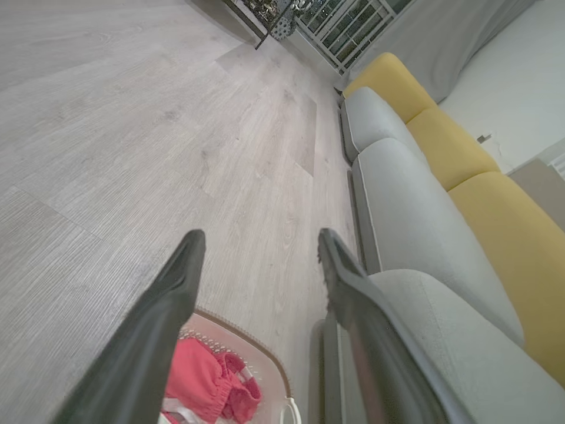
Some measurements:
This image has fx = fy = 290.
1. Find the distance between the spot at pixel (112, 76) and the camera. Measure in m. Digits only.
0.86
2. Based on this photo, what's the distance between the spot at pixel (352, 22) and the spot at pixel (238, 354), in m? Digits only.
4.09
3. What depth does the camera see the spot at pixel (528, 265) at, in m? Digits only.
1.29
4. Checking: how far is the spot at pixel (196, 132) from the spot at pixel (328, 163), in m? Digits only.
0.96
